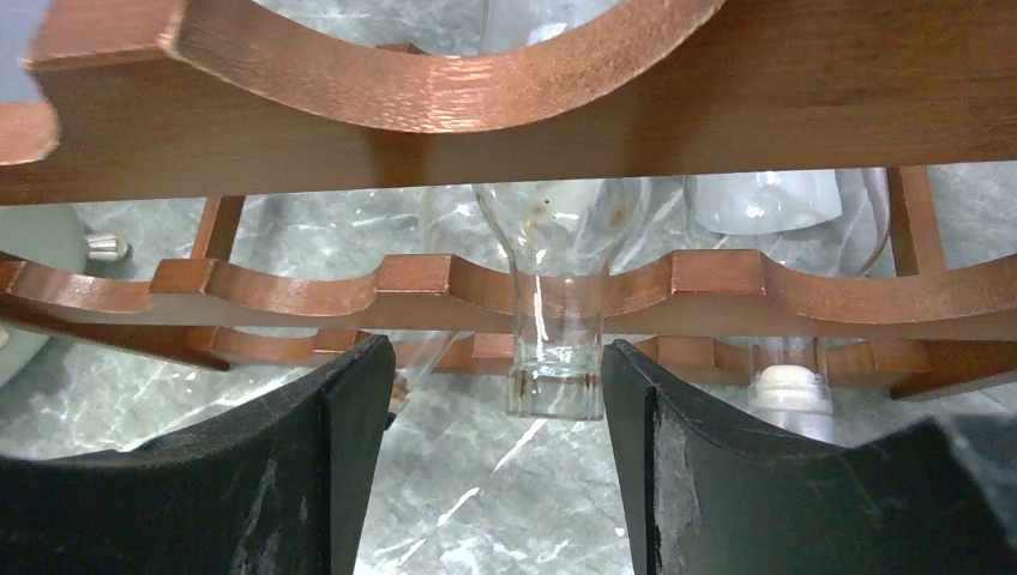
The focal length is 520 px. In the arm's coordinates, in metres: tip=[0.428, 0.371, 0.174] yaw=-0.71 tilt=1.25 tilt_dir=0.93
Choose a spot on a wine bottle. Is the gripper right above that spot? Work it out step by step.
Wine bottle: at (555, 325)
Going straight down, the gripper lands at: (506, 358)
Gap right in the picture ~ 0.016 m
Gap up in the picture ~ 0.009 m
Picture right, in the arm's axes = (cos(yaw), sin(yaw)) = (cos(-0.71), sin(-0.71)) = (0.758, -0.652)
Picture up, in the arm's axes = (-sin(yaw), cos(yaw)) = (0.652, 0.758)
Move = gap right * picture right + gap up * picture up = 0.016 * (0.758, -0.652) + 0.009 * (0.652, 0.758) = (0.018, -0.004) m
New position = tip + move = (0.428, 0.371) + (0.018, -0.004) = (0.446, 0.367) m
Length of the move = sqrt(0.018**2 + (-0.004)**2) = 0.018 m
Lined up (within 0.02 m)? 0.018 < 0.02, so yes
